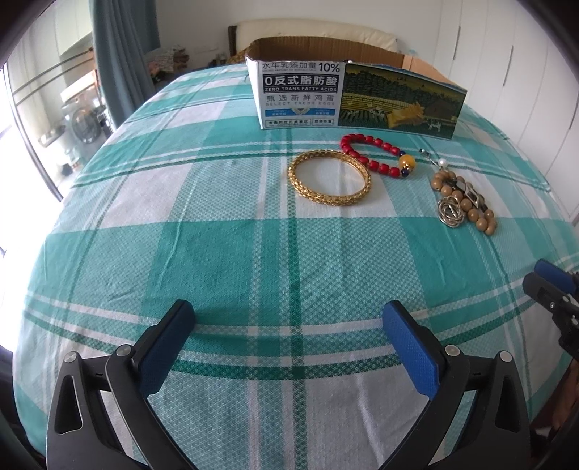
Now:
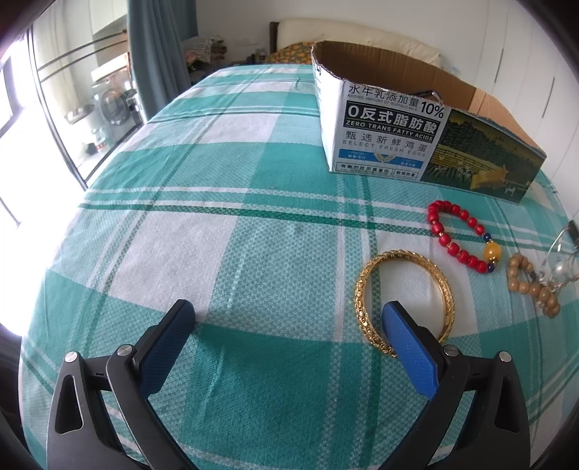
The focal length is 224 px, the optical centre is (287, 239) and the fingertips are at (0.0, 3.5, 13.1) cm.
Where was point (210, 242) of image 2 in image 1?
[174, 179]
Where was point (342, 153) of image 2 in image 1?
[268, 113]
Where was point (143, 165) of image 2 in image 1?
[123, 150]
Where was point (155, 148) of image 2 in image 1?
[132, 138]
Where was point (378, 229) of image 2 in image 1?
[295, 155]
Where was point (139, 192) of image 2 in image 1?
[122, 165]
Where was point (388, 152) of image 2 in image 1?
[302, 105]
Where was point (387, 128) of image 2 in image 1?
[296, 88]
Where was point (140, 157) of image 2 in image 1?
[120, 146]
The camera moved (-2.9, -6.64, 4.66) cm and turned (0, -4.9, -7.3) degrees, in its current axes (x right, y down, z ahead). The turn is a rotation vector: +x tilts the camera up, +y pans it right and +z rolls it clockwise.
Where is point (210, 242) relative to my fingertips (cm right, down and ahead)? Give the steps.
Same point in image 1: (174, 179)
Lens distortion: too large to triangulate
Depth by eye ≈ 13.6 cm
Right of the camera ≈ -4.9 cm
Down from the camera ≈ 0.2 cm
Offset = (right, down, depth) − fingertips = (-4.9, 0.2, 13.6) − (0.0, 3.5, 13.1) = (-4.9, -3.3, 0.5) cm
Between the fingers? no
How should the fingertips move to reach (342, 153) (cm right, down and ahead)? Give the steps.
Same point in image 1: (268, 113)
Lens distortion: too large to triangulate
Depth by eye ≈ 16.2 cm
Right of the camera ≈ 4.3 cm
Down from the camera ≈ -6.7 cm
Offset = (right, down, depth) − fingertips = (4.3, -6.7, 16.2) − (0.0, 3.5, 13.1) = (4.3, -10.2, 3.1) cm
Between the fingers? no
